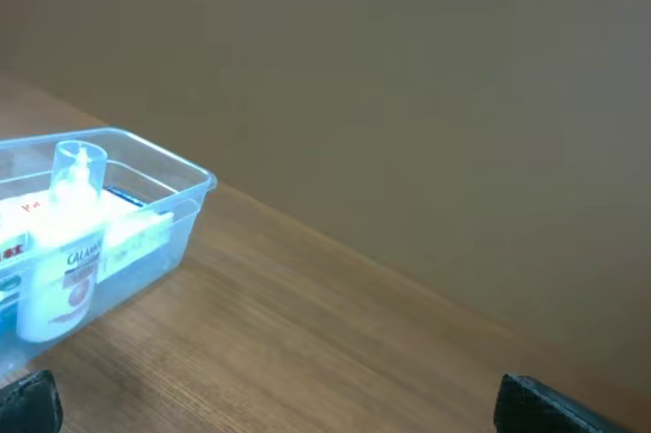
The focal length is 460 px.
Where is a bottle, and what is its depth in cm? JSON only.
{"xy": [65, 229], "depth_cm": 30.1}
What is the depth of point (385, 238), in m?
0.622
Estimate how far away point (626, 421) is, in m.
0.494
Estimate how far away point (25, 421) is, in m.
0.081
